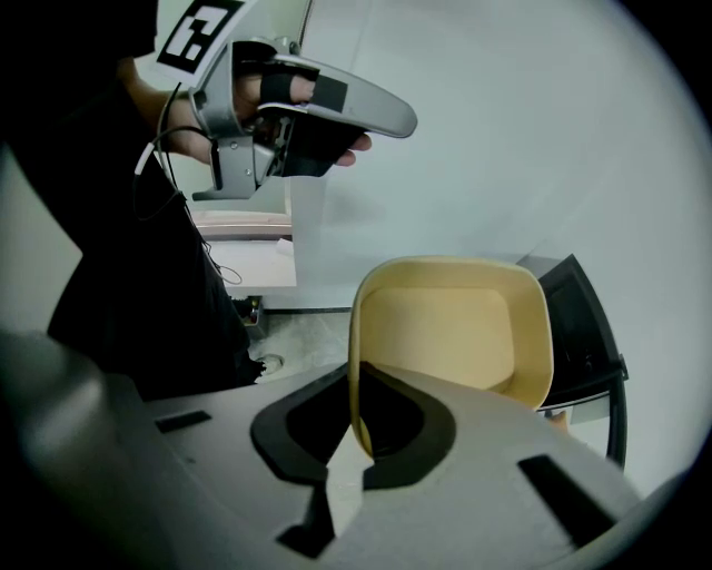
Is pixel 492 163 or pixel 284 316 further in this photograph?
pixel 284 316

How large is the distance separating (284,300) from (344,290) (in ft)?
1.128

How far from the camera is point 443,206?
484 millimetres

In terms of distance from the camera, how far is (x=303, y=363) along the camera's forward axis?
3.075 feet

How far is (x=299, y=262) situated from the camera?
2.112 feet

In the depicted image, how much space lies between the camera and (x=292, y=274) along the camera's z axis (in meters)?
0.794

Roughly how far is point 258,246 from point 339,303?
570mm

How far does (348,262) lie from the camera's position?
68.6 cm

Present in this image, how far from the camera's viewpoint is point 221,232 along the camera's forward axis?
762 millimetres

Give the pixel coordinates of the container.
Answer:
(456, 324)

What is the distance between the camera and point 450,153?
33.8cm

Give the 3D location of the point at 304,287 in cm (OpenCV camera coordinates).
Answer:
(-25.8, 2.5, 80.5)

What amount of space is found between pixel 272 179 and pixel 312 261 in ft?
1.081

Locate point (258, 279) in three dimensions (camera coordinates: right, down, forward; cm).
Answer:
(-46.6, -1.3, 73.2)

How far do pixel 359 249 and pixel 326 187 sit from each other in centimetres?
27.1

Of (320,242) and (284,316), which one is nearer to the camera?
(320,242)

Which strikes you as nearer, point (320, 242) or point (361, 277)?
point (320, 242)

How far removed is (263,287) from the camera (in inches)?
28.60
